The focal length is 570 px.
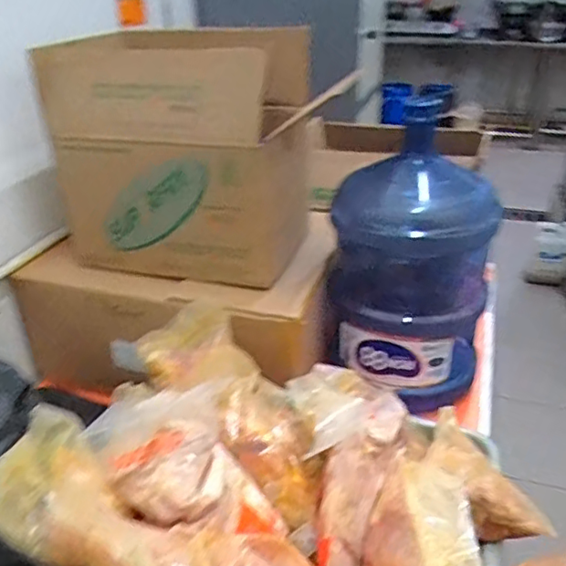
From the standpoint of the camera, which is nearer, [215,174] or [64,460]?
[64,460]

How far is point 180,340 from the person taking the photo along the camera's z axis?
783mm

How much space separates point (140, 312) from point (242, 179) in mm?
269

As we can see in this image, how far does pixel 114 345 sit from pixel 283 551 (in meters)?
0.50

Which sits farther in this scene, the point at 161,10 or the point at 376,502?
the point at 161,10

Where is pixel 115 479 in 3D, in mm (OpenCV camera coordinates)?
(-177, 208, 605)

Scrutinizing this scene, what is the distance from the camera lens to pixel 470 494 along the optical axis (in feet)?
1.86

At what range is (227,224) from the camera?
858 millimetres

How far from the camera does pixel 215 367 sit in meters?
0.71

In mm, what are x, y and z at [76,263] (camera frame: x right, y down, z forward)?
(-347, -33, 961)

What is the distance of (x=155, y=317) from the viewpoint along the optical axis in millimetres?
897

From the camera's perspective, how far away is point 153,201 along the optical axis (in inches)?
34.12

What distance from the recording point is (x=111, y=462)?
617 mm

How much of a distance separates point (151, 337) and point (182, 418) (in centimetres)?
21.9

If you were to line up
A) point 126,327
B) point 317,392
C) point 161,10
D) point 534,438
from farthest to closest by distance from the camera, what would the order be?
point 534,438 → point 161,10 → point 126,327 → point 317,392

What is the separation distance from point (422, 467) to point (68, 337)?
0.64 m

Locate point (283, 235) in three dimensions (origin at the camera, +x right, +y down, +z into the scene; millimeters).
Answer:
(1, -78, 948)

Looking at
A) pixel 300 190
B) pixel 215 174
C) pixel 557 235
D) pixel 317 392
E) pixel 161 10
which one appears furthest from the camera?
pixel 557 235

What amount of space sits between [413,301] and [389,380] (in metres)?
0.14

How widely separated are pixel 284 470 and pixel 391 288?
39.0cm

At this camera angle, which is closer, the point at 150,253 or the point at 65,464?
the point at 65,464

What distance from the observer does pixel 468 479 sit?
22.18 inches

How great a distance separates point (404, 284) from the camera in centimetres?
91.4
